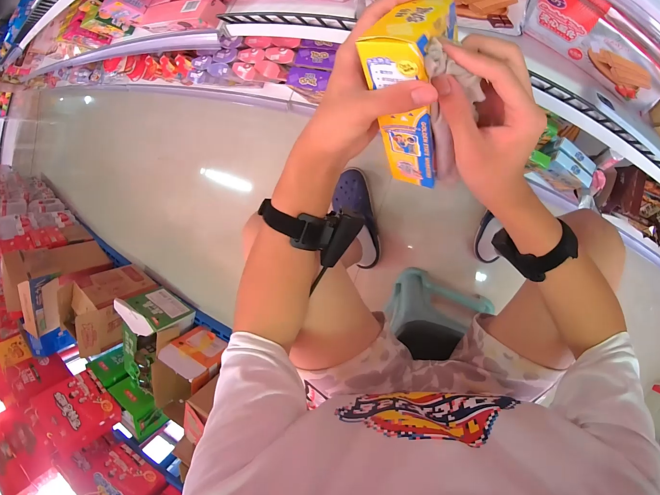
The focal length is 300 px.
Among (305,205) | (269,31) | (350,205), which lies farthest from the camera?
(350,205)

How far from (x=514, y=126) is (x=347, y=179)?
68.3 centimetres

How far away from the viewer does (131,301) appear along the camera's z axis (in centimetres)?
93.8

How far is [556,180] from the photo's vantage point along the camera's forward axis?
1.653 feet

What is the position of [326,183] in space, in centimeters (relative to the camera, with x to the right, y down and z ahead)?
(-0.3, -6.1, 28.2)

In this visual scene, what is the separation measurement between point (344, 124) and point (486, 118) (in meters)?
0.126

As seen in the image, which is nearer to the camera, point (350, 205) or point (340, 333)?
point (340, 333)

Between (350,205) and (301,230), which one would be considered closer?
(301,230)

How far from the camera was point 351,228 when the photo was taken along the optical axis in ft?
1.075

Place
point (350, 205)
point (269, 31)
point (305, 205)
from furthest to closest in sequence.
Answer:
point (350, 205) → point (269, 31) → point (305, 205)

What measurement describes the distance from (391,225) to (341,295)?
0.521 m

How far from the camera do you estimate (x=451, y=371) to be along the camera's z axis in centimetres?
44.8

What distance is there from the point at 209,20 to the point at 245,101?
41.2cm

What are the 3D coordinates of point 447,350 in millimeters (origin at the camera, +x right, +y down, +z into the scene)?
(249, 224, 576)

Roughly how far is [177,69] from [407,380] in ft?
3.401

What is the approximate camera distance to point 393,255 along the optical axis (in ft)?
2.984

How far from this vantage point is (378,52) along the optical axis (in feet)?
0.549

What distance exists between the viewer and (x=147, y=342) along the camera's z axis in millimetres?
1046

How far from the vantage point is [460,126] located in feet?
0.624

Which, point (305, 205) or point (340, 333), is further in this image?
point (340, 333)

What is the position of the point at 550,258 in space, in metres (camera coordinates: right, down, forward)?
(0.216, 0.011, 0.232)

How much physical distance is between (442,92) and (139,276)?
1.334m

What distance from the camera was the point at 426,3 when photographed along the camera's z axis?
170mm
